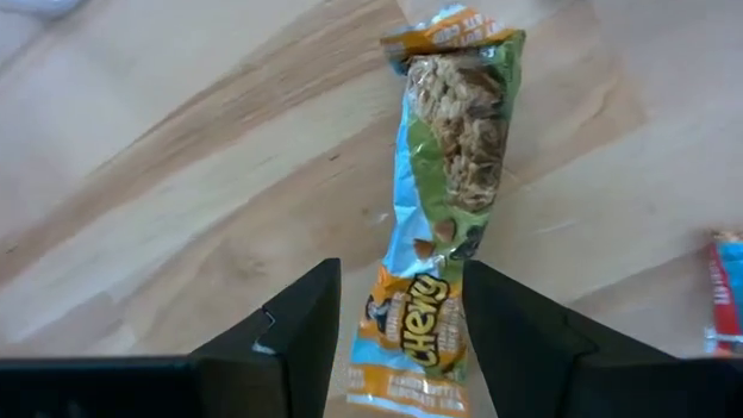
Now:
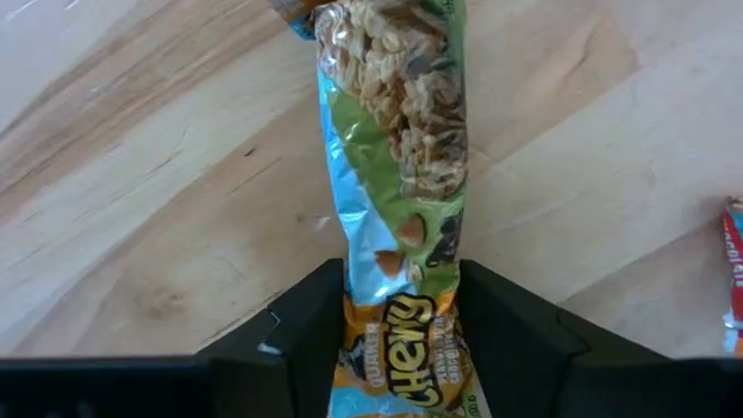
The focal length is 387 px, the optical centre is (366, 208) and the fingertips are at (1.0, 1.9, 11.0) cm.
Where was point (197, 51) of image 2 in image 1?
[305, 79]
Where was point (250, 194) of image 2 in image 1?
[329, 190]
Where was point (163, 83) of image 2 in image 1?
[276, 101]
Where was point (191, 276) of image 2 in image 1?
[273, 249]
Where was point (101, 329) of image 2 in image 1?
[200, 282]
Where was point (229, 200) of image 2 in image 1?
[311, 193]
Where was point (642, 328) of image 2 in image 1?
[636, 331]
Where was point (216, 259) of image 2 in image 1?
[294, 237]
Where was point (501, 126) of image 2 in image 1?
[531, 156]
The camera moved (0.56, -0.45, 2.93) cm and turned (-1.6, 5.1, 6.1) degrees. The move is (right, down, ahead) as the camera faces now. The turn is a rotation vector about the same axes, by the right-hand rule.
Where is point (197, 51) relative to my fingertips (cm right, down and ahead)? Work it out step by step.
Match in image 1: (305, 79)
Lens distortion: small
Without the rotation = (305, 79) rotated by (1.6, -5.1, -6.1) degrees = (254, 73)
Shift in x = 254 - 197 = 57 px
Pixels from centre = 254 - 366 = -112 px
Depth = (focal length * move right - pixels from centre * move ahead) / shift = (387 * 0.56 - (-112) * 2.93) / 57 = (216.72 - (-328.16)) / 57 = 544.88 / 57 = 9.6 cm
Right of the camera = (x - centre x) * depth / focal length = (197 - 366) * 9.6 / 387 = -4.2 cm
Down from the camera = (y - centre y) * depth / focal length = (51 - 208) * 9.6 / 387 = -3.9 cm
Offset = (right, down, depth) - fingertips = (-4.2, -3.9, 9.6) - (1.0, 1.9, 11.0) = (-5.2, -5.8, -1.4) cm
Between the fingers? no
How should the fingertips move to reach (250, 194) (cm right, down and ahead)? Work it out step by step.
Match in image 1: (329, 190)
Lens distortion: small
Without the rotation = (329, 190) rotated by (1.6, -5.1, -6.1) degrees = (292, 185)
Shift in x = 292 - 250 = 42 px
Pixels from centre = 292 - 366 = -74 px
Depth = (focal length * move right - pixels from centre * move ahead) / shift = (387 * 0.56 - (-74) * 2.93) / 42 = (216.72 - (-216.82)) / 42 = 433.54 / 42 = 10.3 cm
Right of the camera = (x - centre x) * depth / focal length = (250 - 366) * 10.3 / 387 = -3.1 cm
Down from the camera = (y - centre y) * depth / focal length = (194 - 208) * 10.3 / 387 = -0.4 cm
Offset = (right, down, depth) - fingertips = (-3.1, -0.4, 10.3) - (1.0, 1.9, 11.0) = (-4.1, -2.3, -0.7) cm
Between the fingers? no
